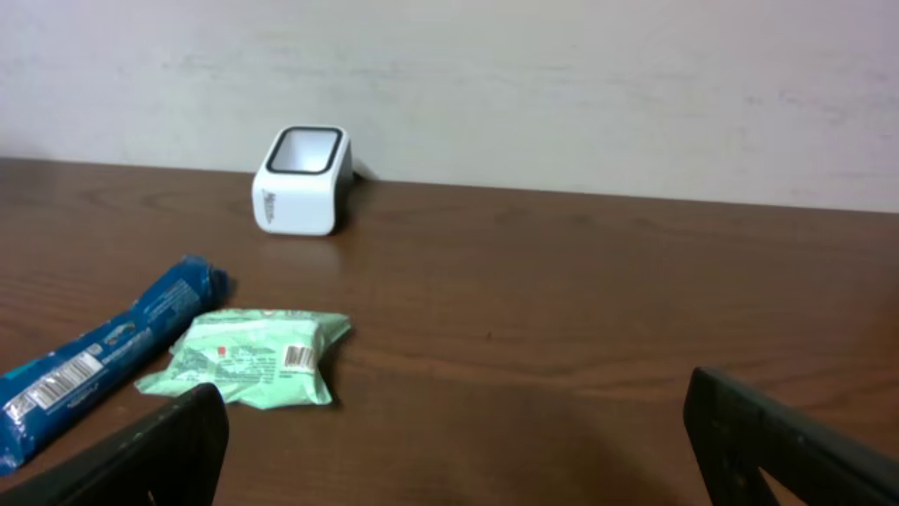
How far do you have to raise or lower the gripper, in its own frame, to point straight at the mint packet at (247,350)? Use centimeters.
down by 11.3 centimeters
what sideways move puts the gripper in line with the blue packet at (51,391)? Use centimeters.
left by 24.0 centimeters
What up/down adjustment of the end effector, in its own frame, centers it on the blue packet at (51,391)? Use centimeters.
down by 12.0 centimeters
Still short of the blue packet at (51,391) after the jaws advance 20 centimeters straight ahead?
no
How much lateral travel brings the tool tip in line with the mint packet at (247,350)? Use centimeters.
left by 13.2 centimeters
